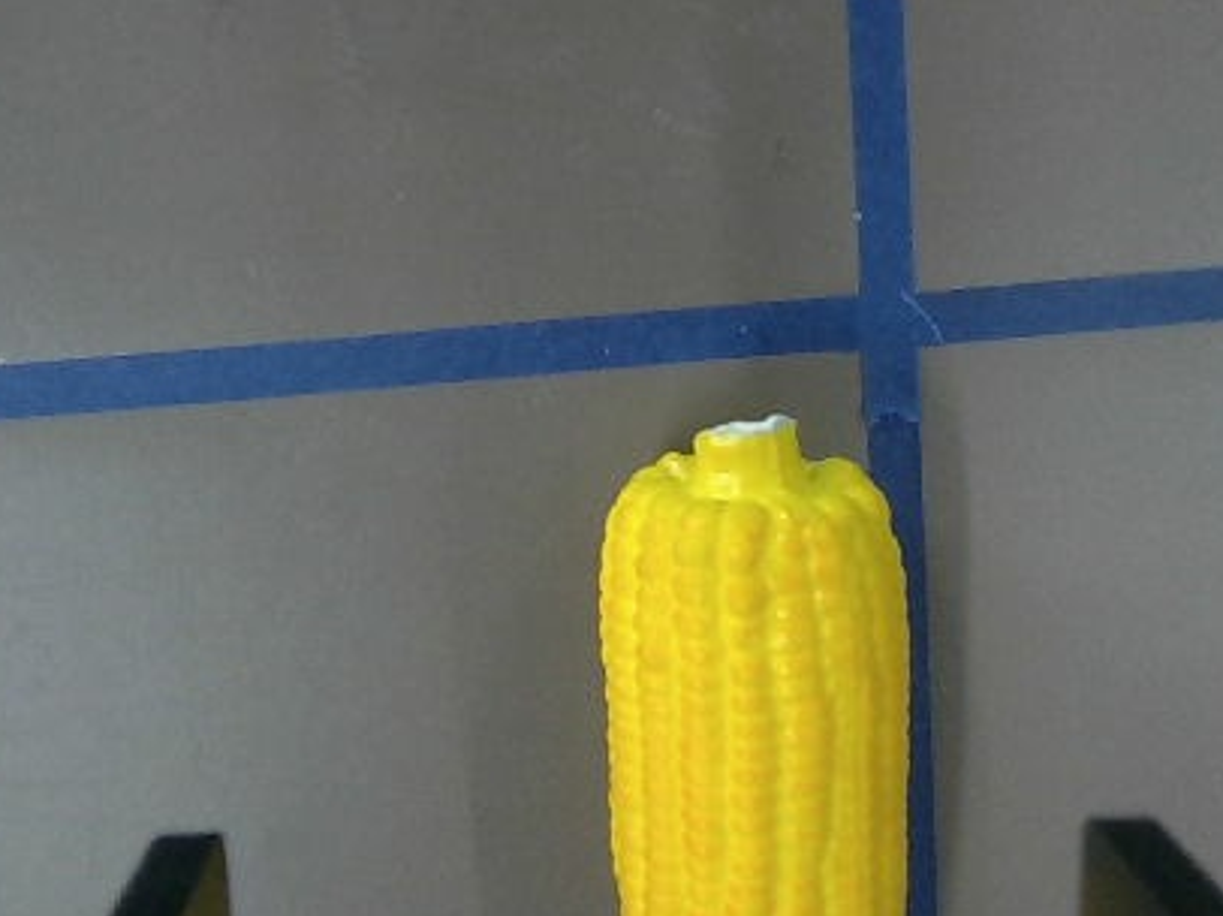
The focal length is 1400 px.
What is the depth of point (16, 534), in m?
0.257
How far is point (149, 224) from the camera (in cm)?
24.9
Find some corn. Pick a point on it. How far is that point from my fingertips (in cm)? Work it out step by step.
Where the fingertips would meet: at (646, 857), depth: about 16.0 cm
Corn: at (754, 567), depth: about 21.5 cm
Ahead = object depth - fingertip depth = 21.5 - 16.0 = 5.5 cm
Right of the fingertips: about 2.1 cm
Down from the fingertips: about -2.5 cm
Distance = sqrt(ahead^2 + right^2 + down^2) = sqrt(5.5^2 + 2.1^2 + (-2.5)^2) = 6.4 cm
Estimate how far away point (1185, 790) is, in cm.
26.8
